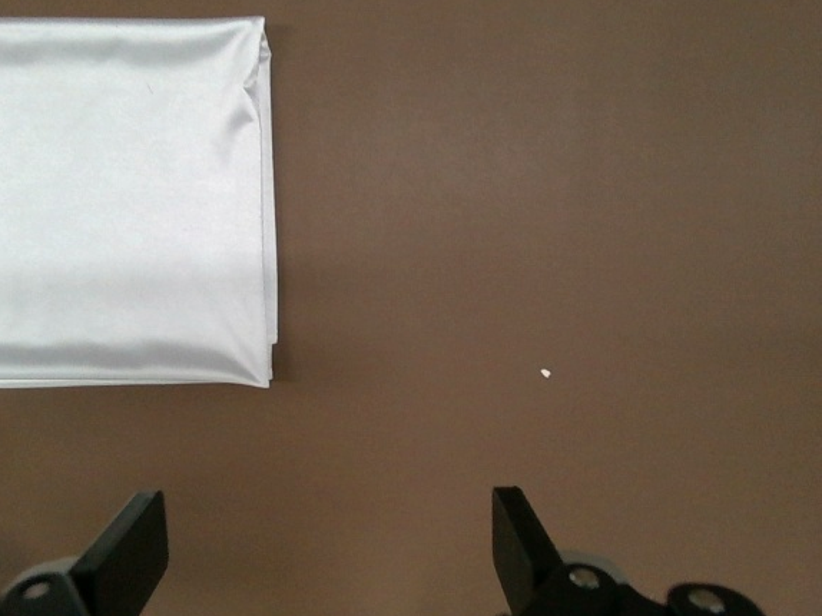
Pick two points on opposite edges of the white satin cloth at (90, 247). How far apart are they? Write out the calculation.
True size: about 34.5 cm
Edge pixels: (90, 20), (90, 383)
Apparent size = 383 - 20 = 363 px
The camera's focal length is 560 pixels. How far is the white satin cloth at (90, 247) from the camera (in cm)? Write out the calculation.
Depth = focal length * true size / apparent size = 560 * 34.5 / 363 = 53.2 cm
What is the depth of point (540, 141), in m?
0.54
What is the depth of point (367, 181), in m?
0.54
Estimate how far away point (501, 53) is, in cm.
52.5
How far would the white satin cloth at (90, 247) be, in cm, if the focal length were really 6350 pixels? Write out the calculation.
Depth = focal length * true size / apparent size = 6350 * 34.5 / 363 = 603.5 cm
